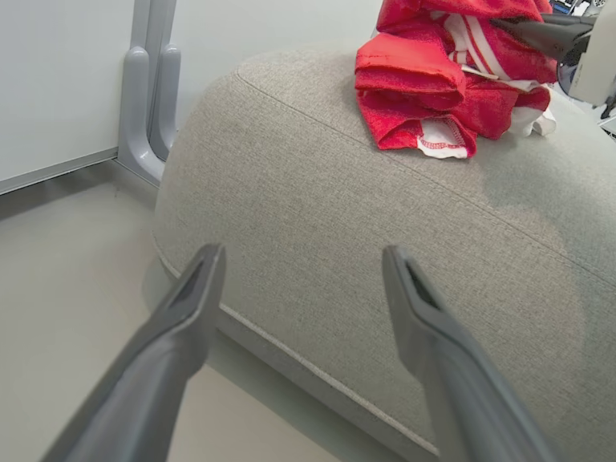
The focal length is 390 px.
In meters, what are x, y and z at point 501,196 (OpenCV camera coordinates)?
(0.147, -0.027, 0.303)

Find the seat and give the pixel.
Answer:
[421,241]

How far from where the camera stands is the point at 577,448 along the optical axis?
0.984ft

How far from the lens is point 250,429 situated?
425mm

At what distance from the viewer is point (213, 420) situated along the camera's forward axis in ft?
1.370

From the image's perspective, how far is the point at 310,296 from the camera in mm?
343

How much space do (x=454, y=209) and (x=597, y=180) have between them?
0.165 meters

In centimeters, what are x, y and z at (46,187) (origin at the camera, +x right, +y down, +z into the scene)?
(-40.9, -6.9, 59.0)

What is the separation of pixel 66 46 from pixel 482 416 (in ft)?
1.827

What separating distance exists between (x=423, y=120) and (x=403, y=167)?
5.1 cm

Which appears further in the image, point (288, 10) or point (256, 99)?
point (288, 10)

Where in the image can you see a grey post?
[148,65]

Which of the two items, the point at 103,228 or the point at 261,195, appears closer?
the point at 261,195

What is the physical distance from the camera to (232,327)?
0.421 metres

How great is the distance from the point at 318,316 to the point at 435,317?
270 mm

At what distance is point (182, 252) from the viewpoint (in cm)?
39.2

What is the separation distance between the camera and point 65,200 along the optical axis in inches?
22.95

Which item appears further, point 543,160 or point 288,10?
point 288,10

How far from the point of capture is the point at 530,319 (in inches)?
11.24
